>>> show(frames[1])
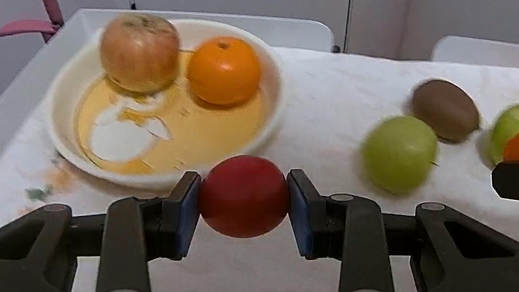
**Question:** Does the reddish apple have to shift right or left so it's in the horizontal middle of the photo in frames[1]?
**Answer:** right

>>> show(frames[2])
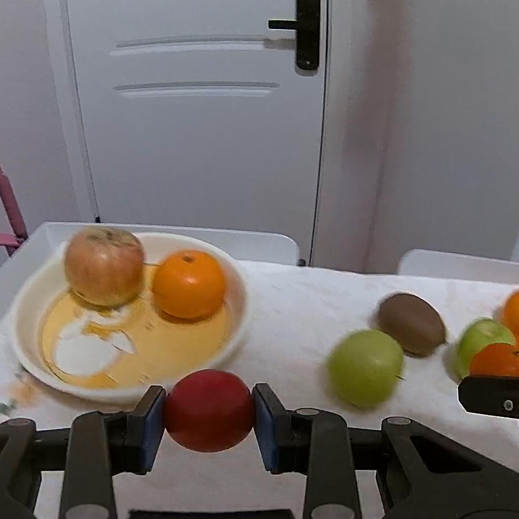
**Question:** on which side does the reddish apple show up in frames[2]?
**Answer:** left

